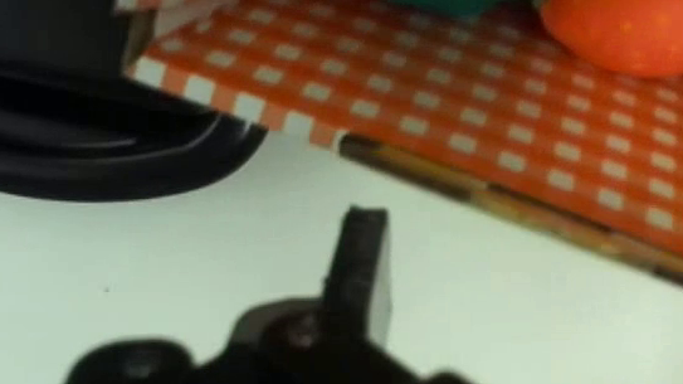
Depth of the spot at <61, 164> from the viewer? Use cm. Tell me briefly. Relative to the camera, the spot at <61, 164> sits at a depth of 27.7 cm.
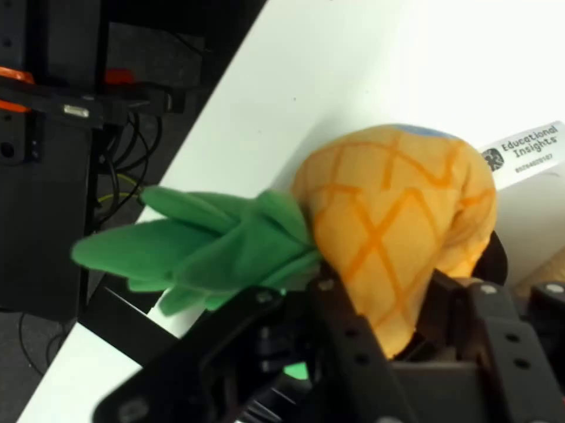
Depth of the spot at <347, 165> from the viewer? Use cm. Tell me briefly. Relative to the camera, the spot at <347, 165> sits at a depth of 14.8 cm.
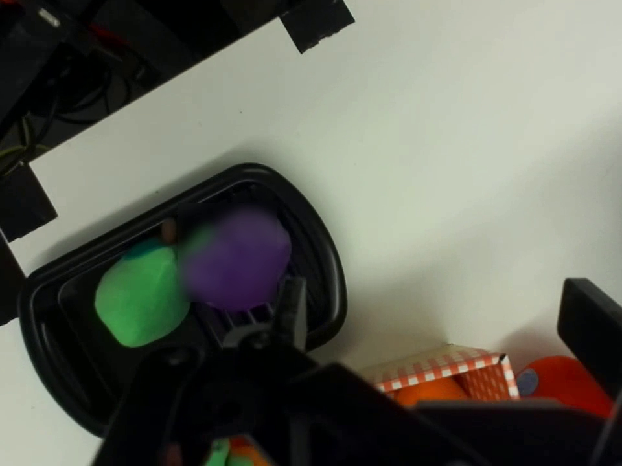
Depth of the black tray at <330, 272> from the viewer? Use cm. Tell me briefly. Relative to the camera, the black tray at <330, 272> sits at a depth of 35.5 cm.
